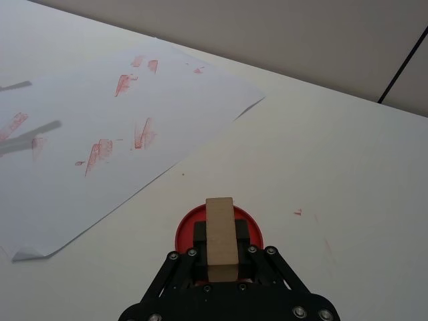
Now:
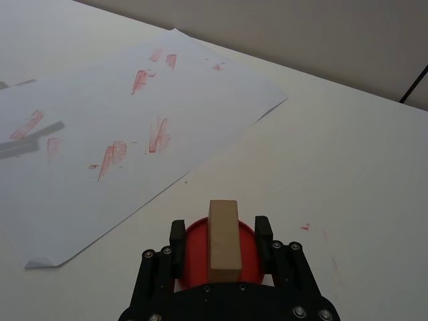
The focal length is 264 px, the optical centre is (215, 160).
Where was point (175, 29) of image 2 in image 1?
[156, 37]
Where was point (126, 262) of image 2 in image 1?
[115, 250]
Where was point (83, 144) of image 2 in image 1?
[68, 142]
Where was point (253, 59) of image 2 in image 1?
[232, 63]
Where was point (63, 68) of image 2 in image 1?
[46, 73]
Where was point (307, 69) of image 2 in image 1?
[283, 71]
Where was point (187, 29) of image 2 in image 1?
[167, 37]
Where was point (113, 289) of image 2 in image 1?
[104, 276]
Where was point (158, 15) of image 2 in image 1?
[138, 24]
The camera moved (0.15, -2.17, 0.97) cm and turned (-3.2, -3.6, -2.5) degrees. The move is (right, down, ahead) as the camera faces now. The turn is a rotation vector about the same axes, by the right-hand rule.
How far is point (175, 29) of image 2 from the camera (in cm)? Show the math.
Same point in image 1: (156, 37)
Lens distortion: small
Without the rotation = (156, 37) rotated by (3.2, 3.6, 2.5) degrees = (178, 18)
Parallax in y = 18 − 29 = -11 px
Pixels from centre = 18 − 160 = -142 px
Depth = (focal length × move down − pixels from centre × move ahead) ÷ parallax = (264 × (-2.17) − (-142) × 0.97) ÷ (-11) = (-572.88 − (-137.74)) ÷ (-11) = -435.14 ÷ (-11) = 39.6 cm
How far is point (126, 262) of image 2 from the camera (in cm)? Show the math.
Same point in image 1: (115, 250)
Lens distortion: small
Without the rotation = (115, 250) rotated by (3.2, 3.6, 2.5) degrees = (132, 228)
Parallax in y = 228 − 262 = -34 px
Pixels from centre = 228 − 160 = 68 px
Depth = (focal length × move down − pixels from centre × move ahead) ÷ parallax = (264 × (-2.17) − 68 × 0.97) ÷ (-34) = (-572.88 − 65.96) ÷ (-34) = -638.84 ÷ (-34) = 18.8 cm
